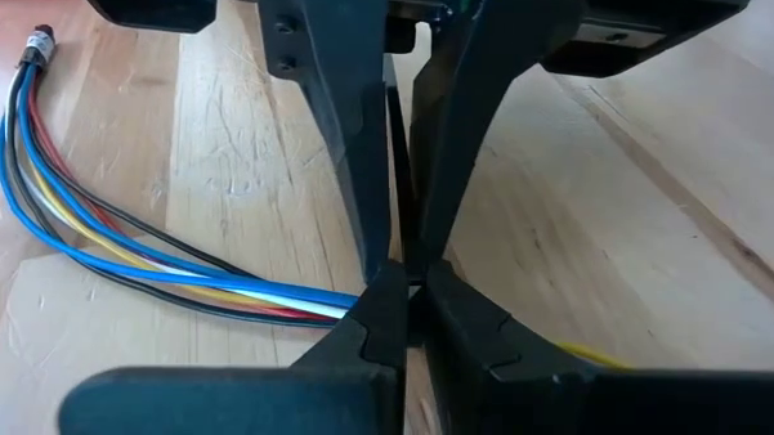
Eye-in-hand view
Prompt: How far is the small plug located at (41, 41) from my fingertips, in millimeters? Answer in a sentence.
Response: The distance separating the small plug located at (41, 41) from the fingertips is 227 millimeters.

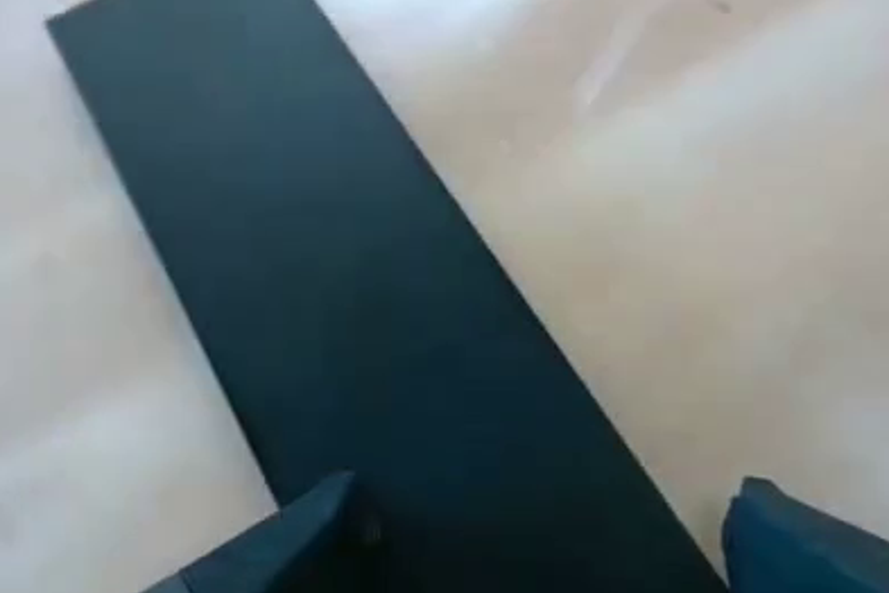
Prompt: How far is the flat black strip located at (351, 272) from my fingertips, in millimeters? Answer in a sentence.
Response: The distance separating the flat black strip located at (351, 272) from the fingertips is 50 millimeters.

